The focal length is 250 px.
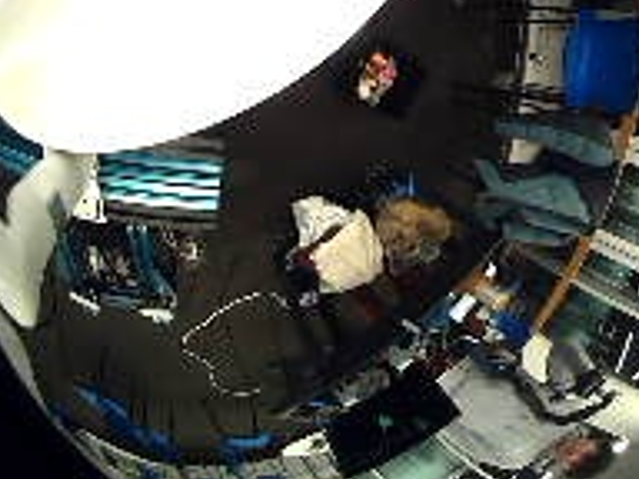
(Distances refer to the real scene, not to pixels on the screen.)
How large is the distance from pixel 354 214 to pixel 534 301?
3.39m

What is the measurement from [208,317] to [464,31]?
2421 millimetres

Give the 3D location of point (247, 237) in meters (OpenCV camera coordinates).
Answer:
(-0.362, 0.006, 1.343)

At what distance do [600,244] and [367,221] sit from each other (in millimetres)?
2269

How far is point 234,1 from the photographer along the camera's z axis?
23.6cm

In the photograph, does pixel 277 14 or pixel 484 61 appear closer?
pixel 277 14

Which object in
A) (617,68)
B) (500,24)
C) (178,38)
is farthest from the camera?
(500,24)

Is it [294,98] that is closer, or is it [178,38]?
[178,38]

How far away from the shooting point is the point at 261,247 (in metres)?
1.41

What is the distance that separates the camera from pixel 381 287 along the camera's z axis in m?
1.81

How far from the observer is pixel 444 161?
1514mm

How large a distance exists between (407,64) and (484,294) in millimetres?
1029

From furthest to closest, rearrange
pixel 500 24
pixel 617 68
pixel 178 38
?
1. pixel 500 24
2. pixel 617 68
3. pixel 178 38

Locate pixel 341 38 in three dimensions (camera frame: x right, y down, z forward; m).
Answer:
(0.016, -0.301, 0.301)

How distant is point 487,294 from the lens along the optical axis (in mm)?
727

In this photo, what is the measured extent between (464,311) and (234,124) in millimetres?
1223

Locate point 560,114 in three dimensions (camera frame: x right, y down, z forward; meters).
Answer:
(1.094, -0.465, 0.690)

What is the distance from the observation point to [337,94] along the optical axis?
3.348 ft

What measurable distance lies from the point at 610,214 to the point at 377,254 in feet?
10.88

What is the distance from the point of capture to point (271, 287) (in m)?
1.61

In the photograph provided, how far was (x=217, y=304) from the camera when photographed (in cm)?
158.5

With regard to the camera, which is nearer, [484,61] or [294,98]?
[294,98]

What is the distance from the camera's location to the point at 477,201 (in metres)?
1.95
